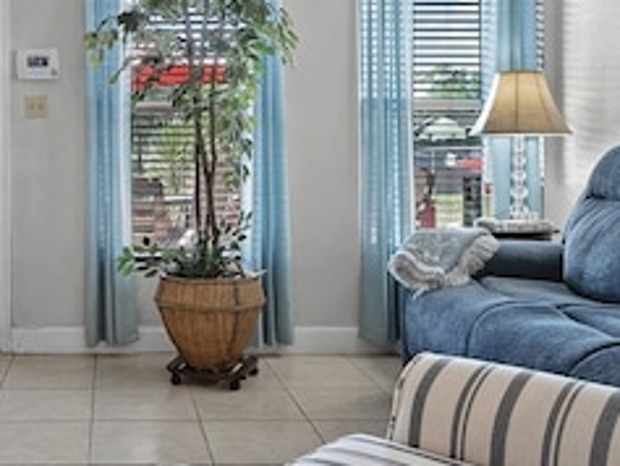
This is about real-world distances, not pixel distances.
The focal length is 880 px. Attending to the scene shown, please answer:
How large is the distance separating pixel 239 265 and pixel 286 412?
0.79m

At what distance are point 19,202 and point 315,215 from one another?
1.59 meters

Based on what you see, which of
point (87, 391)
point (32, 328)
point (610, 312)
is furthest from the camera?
point (32, 328)

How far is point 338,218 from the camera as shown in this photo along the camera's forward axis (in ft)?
16.1

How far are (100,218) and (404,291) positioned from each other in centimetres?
157

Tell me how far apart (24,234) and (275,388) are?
157cm

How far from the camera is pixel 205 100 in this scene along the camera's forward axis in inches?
165

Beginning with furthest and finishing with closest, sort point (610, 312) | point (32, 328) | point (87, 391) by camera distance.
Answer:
point (32, 328), point (87, 391), point (610, 312)

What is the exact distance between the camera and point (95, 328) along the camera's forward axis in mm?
4575

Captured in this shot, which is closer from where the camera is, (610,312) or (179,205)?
(610,312)

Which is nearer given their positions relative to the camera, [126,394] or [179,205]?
[126,394]

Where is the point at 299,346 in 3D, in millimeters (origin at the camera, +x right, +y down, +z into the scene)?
(-78, 613, 4877)

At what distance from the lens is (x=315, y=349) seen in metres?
4.89

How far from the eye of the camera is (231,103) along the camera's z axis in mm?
4166

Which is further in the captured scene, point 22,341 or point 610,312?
point 22,341

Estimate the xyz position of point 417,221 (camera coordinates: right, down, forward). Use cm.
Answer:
(54, -6, 503)

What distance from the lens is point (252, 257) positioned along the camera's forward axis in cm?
472

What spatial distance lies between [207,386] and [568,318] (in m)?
1.69

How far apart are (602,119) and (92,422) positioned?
9.43ft

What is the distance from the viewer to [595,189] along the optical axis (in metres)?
3.97

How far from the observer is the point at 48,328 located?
460cm

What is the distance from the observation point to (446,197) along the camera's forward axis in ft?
16.6

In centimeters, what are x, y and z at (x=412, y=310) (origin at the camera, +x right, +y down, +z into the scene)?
(38, 31, 372)
